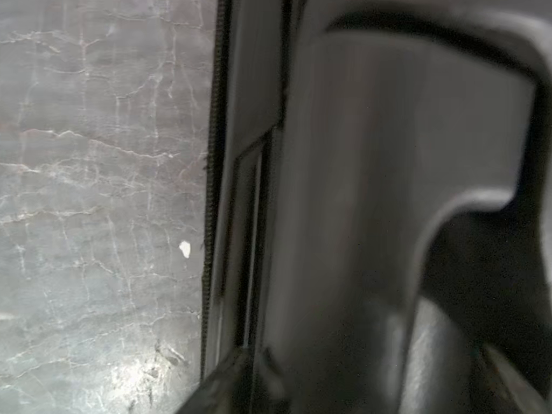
- the depth at the spot at pixel (125, 380)?
Options: 26.5 centimeters | 15.2 centimeters
- 26.5 centimeters
- Assess if the spot at pixel (140, 131) is at a larger distance from the camera than the spot at pixel (249, 383).
Options: Yes | No
- Yes
- Find the distance between the spot at pixel (159, 345) and the camera.
Options: 15.0 centimeters | 26.4 centimeters
- 26.4 centimeters
- Where along the depth axis is the spot at pixel (38, 300), counting from the camera?
Options: 37.2 centimeters | 24.8 centimeters | 16.5 centimeters | 11.0 centimeters
- 24.8 centimeters
- How far do you reckon the spot at pixel (52, 180) is from the spot at pixel (90, 300)?
Options: 7.0 centimeters | 10.0 centimeters
- 7.0 centimeters
- what depth is the spot at pixel (90, 300) at
Options: 25.3 centimeters | 17.9 centimeters | 35.6 centimeters
- 25.3 centimeters
- What depth does the camera see the spot at pixel (52, 180) at?
Options: 23.7 centimeters | 50.9 centimeters
- 23.7 centimeters
